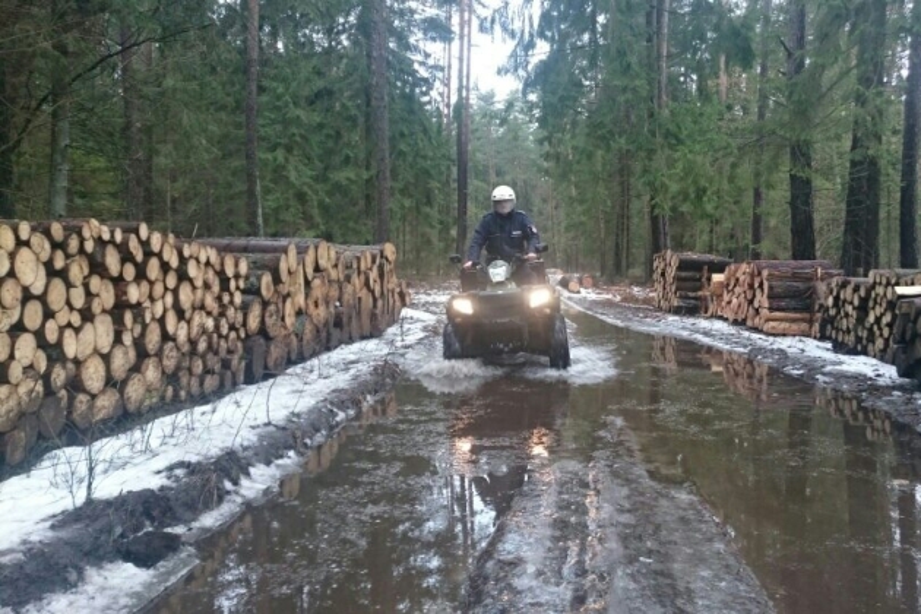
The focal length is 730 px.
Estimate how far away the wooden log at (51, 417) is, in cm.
541.8
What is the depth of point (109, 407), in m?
6.082
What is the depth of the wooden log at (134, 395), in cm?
648.4
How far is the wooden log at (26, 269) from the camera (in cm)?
517.6
